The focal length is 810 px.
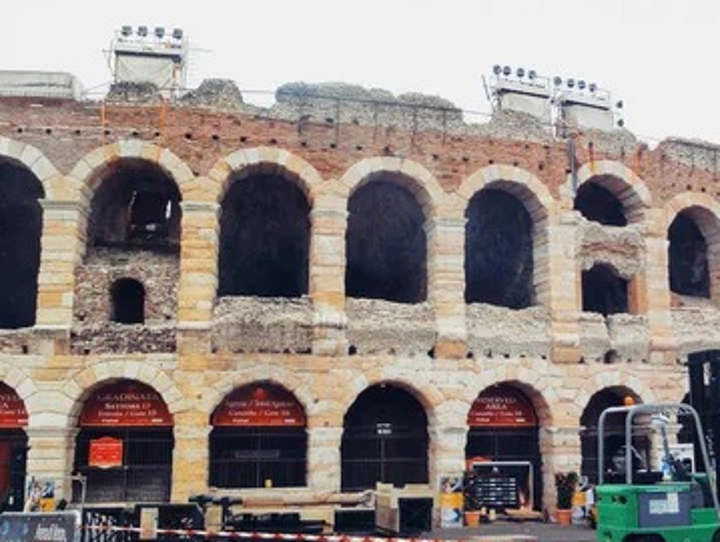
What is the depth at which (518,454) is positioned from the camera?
24.2m

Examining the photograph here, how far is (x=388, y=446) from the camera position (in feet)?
79.2

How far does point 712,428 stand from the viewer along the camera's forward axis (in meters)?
15.2

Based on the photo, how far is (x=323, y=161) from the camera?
2387 cm

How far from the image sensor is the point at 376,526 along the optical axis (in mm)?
18916

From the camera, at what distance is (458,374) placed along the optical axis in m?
23.0

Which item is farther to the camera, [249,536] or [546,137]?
[546,137]

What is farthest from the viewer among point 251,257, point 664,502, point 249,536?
point 251,257

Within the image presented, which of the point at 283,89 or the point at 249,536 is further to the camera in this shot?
the point at 283,89

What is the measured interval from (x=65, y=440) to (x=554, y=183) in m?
15.9

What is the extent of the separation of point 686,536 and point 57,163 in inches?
734

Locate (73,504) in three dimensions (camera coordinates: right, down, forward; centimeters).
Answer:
(-715, 588, 2078)

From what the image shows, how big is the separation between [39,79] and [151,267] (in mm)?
8263

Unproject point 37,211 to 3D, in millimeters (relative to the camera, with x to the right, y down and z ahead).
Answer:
(-10308, -1871, 27167)

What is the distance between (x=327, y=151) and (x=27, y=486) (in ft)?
39.4

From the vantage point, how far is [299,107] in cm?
2426

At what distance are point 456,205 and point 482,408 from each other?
20.1 feet

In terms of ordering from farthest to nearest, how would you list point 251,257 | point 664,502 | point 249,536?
point 251,257, point 249,536, point 664,502

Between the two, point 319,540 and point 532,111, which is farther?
point 532,111

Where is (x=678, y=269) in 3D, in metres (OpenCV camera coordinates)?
(11.88, -0.05, 29.21)

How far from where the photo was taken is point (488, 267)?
2834 cm

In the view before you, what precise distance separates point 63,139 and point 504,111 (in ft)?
43.0

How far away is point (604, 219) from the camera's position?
93.3ft
